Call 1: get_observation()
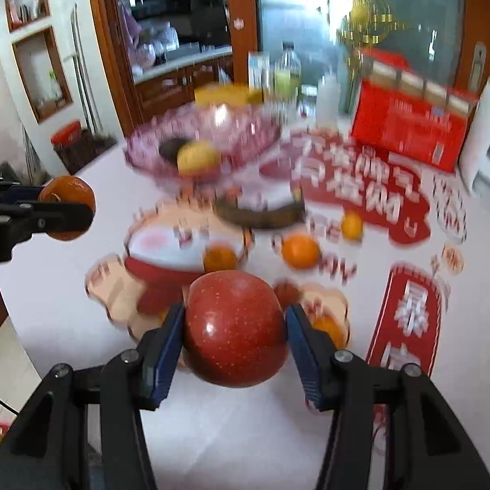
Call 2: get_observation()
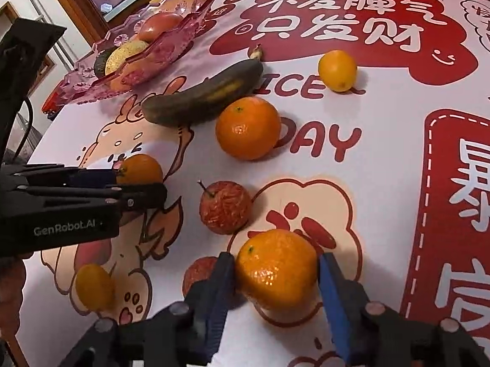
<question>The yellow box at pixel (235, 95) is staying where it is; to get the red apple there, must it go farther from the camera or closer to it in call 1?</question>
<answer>farther</answer>
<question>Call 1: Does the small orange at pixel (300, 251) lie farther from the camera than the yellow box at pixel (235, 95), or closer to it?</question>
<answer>closer</answer>
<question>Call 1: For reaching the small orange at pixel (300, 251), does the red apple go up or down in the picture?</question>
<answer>up</answer>
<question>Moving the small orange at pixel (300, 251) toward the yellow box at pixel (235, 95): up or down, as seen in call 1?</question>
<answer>up</answer>
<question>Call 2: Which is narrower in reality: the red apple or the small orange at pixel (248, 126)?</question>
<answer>the red apple</answer>
